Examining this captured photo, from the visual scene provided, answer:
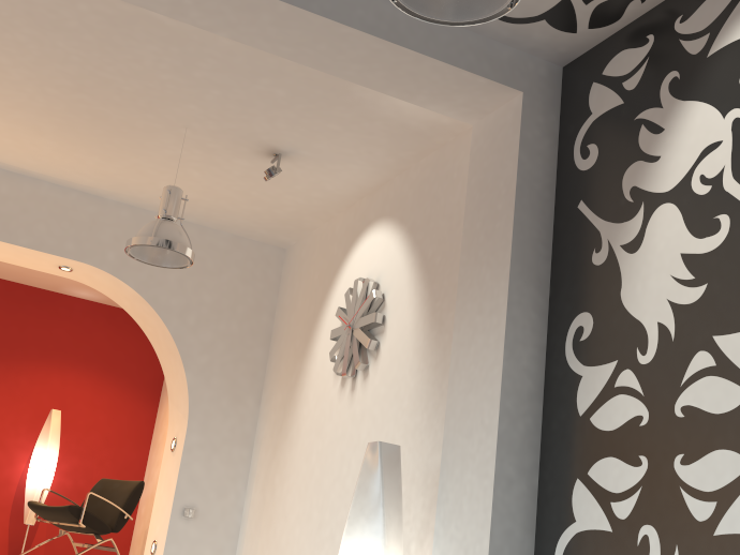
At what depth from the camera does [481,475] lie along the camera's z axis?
3.75m

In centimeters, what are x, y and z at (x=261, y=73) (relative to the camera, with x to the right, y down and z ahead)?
(-54, -102, 468)

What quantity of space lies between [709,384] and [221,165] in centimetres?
352

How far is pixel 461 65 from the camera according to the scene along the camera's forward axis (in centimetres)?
406

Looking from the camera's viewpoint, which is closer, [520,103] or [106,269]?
[520,103]

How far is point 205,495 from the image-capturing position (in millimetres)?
6470

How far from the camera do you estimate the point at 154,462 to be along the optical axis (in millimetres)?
9043

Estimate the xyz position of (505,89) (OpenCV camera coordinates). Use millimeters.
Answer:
(592, -825, 4175)

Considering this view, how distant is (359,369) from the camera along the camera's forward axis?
211 inches

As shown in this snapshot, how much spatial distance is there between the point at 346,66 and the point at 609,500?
207 cm

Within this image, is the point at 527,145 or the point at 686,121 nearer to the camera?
the point at 686,121

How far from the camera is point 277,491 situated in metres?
6.10

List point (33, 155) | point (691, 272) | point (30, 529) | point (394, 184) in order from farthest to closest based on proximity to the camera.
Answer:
point (30, 529)
point (33, 155)
point (394, 184)
point (691, 272)

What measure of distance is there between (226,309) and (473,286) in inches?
121

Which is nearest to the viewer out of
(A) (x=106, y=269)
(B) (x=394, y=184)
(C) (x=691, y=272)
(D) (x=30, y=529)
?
(C) (x=691, y=272)

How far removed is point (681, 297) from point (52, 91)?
3527 millimetres

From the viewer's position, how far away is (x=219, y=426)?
21.7ft

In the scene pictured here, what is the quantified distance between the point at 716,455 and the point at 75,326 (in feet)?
24.3

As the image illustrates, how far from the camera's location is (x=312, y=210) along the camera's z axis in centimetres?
635

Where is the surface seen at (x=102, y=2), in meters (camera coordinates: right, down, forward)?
(-1.22, -1.26, 4.22)

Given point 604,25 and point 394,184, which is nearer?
point 604,25

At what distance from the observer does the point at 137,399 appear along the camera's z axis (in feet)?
30.8

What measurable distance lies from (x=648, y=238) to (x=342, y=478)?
2.46m
